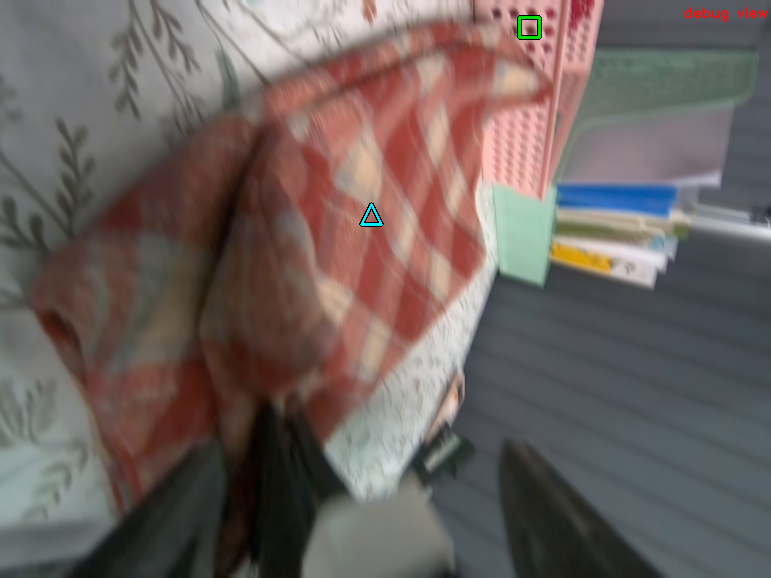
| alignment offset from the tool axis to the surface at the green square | Right by 0.157 m / up by 0.100 m. |
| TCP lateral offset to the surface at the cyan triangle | Right by 0.011 m. |
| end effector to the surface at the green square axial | 0.325 m. |
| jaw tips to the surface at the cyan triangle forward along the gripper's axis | 0.183 m. |
